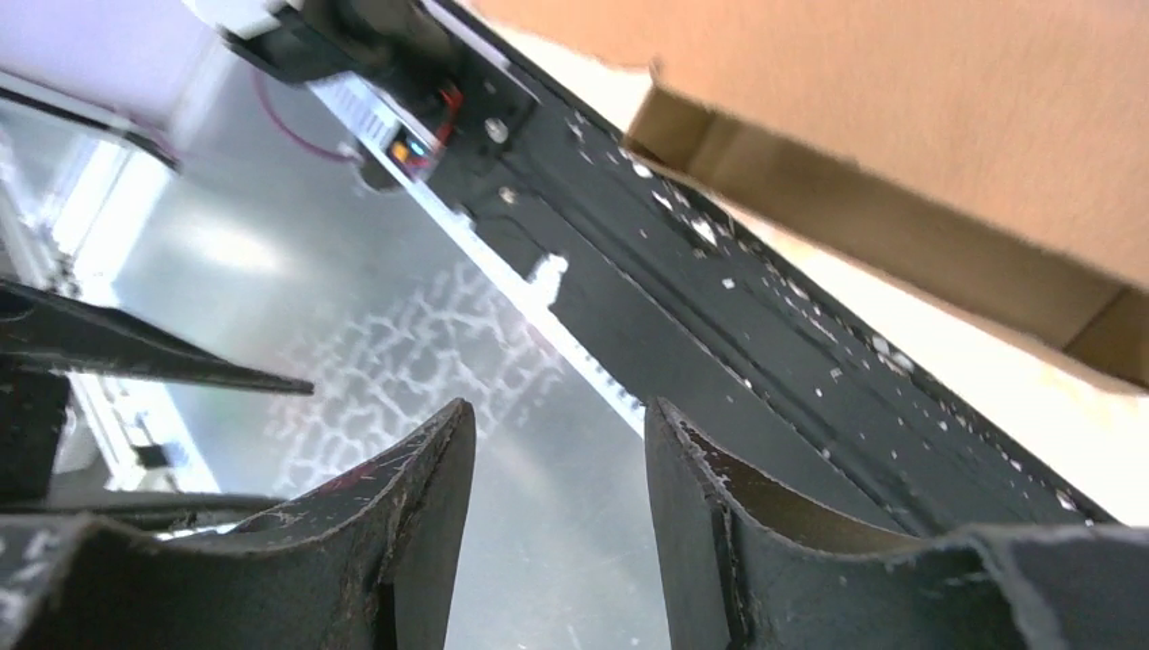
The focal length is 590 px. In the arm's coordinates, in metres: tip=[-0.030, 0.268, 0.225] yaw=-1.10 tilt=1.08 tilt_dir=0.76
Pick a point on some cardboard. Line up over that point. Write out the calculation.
Cardboard: at (915, 125)
Where the gripper would land: (737, 410)
Error right in the picture ~ 0.085 m
Error up in the picture ~ 0.070 m
Picture right, in the arm's axes = (cos(yaw), sin(yaw)) = (cos(-1.10), sin(-1.10)) = (0.454, -0.891)
Picture up, in the arm's axes = (-sin(yaw), cos(yaw)) = (0.891, 0.454)
Move = error right * picture right + error up * picture up = 0.085 * (0.454, -0.891) + 0.070 * (0.891, 0.454) = (0.101, -0.044) m
New position = tip + move = (-0.030, 0.268) + (0.101, -0.044) = (0.071, 0.224) m
Distance to move = sqrt(0.101**2 + (-0.044)**2) = 0.110 m
Lined up before moving (within 0.02 m)? 0.110 >= 0.02, so no
